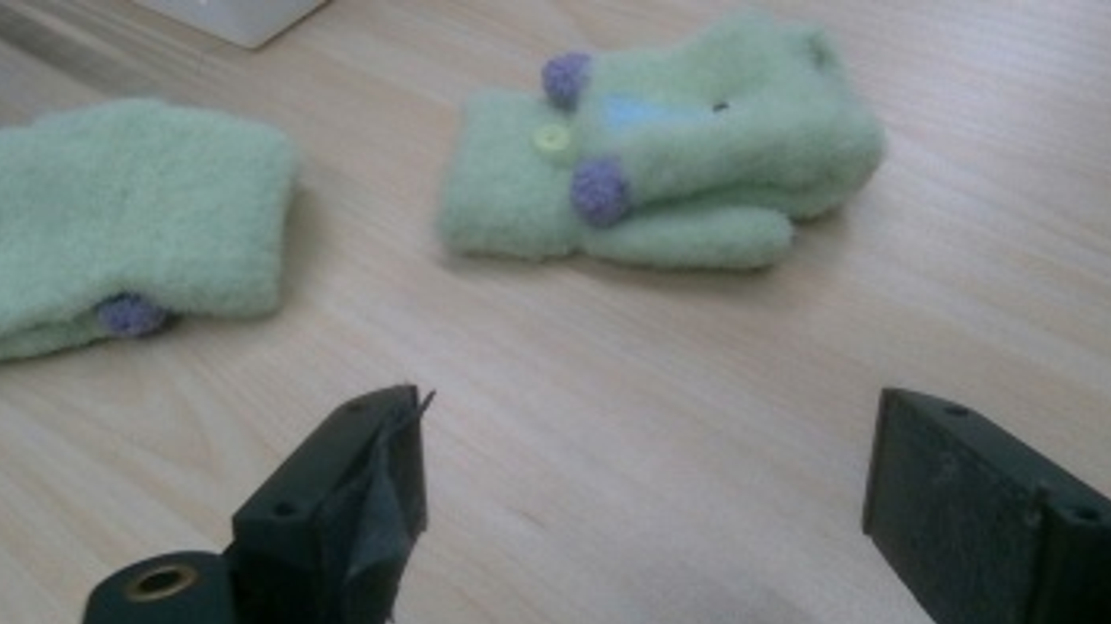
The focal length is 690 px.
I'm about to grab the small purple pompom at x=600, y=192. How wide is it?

I'd put it at 1.4 cm.

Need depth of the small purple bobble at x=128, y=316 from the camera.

About 17.5 cm from the camera.

